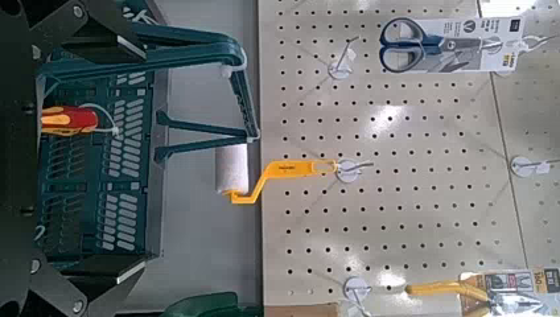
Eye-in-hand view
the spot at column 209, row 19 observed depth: 537 mm.
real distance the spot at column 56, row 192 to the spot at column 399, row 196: 465 mm.
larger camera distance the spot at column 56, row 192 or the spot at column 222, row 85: The spot at column 222, row 85.
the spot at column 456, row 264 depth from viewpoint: 427 mm.
